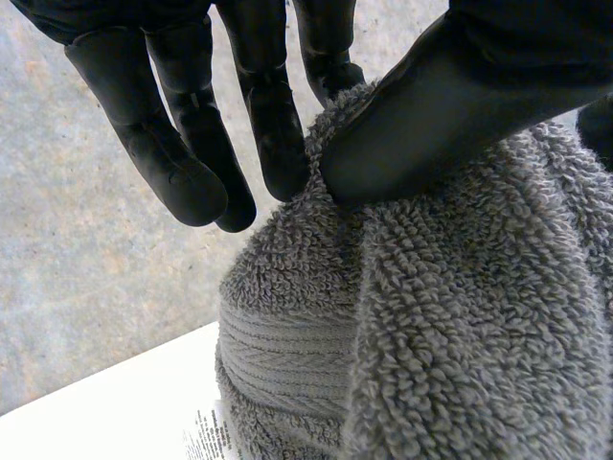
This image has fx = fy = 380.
The camera is separated from pixel <120, 298> by 57.9 centimeters.
From the viewpoint of this photo, pixel <132, 230> is 57.7 centimeters away.
Pixel <126, 160> has a depth from the camera of 56.7 centimeters.
The z-distance from the camera to pixel <175, 231> is 59.8 centimeters.
From where the picture was taken, pixel <7, 167> is about 51.7 centimeters away.
As for pixel <148, 388> and pixel <5, 362>, the farther away is pixel <5, 362>.
